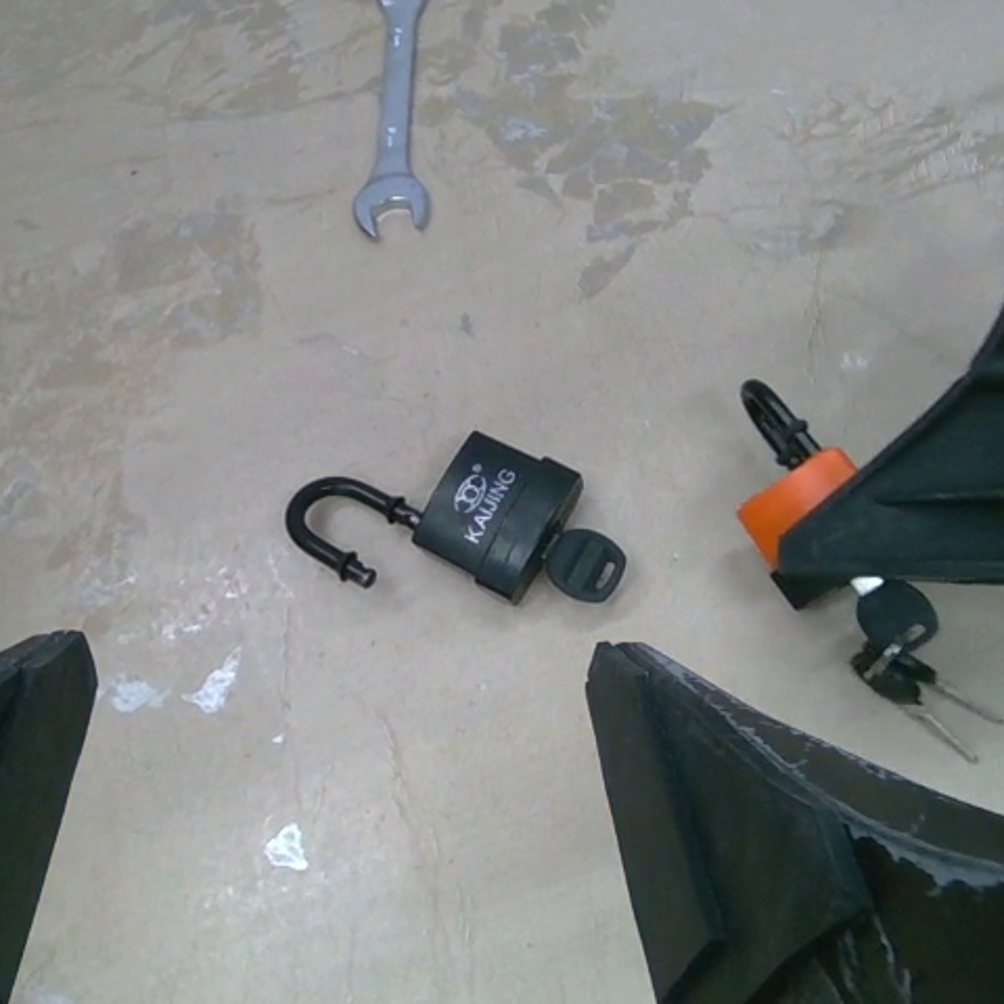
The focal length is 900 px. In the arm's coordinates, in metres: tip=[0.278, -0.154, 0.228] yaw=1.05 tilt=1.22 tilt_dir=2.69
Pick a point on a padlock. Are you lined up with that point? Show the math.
Padlock: at (505, 496)
Where the gripper would land if lowered straight down: (462, 770)
Error right in the image ≈ 0.023 m
Error up in the image ≈ 0.099 m
Image right, in the arm's axes = (cos(yaw), sin(yaw)) = (cos(1.05), sin(1.05)) = (0.498, 0.867)
Image up, in the arm's axes = (-sin(yaw), cos(yaw)) = (-0.867, 0.498)
Move = error right × image right + error up × image up = 0.023 × (0.498, 0.867) + 0.099 × (-0.867, 0.498) = (-0.074, 0.069) m
New position = tip + move = (0.278, -0.154) + (-0.074, 0.069) = (0.204, -0.085) m
Length of the move = √((-0.074)² + 0.069²) = 0.101 m
Lined up (within 0.02 m)? 0.101 ≥ 0.02, so no
